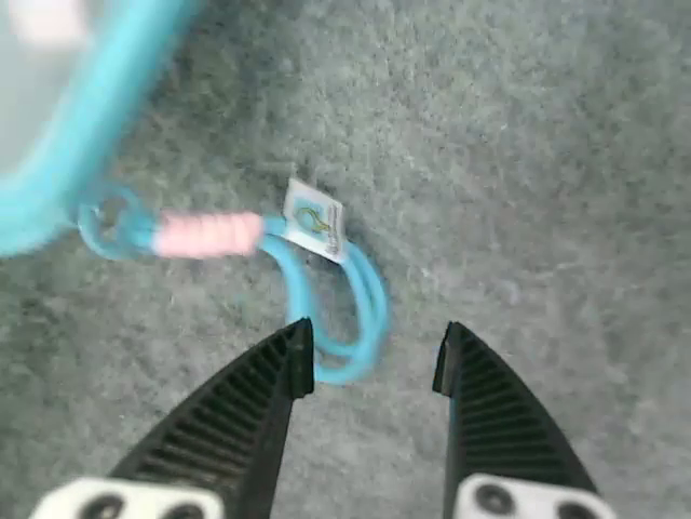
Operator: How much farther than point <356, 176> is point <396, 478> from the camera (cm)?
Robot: 3.4 cm behind.
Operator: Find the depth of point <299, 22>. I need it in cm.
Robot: Depth: 19.4 cm.
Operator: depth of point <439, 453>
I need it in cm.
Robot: The depth is 24.0 cm.
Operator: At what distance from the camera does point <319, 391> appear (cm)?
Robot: Roughly 23.0 cm from the viewpoint.
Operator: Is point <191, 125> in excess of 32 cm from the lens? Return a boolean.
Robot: False
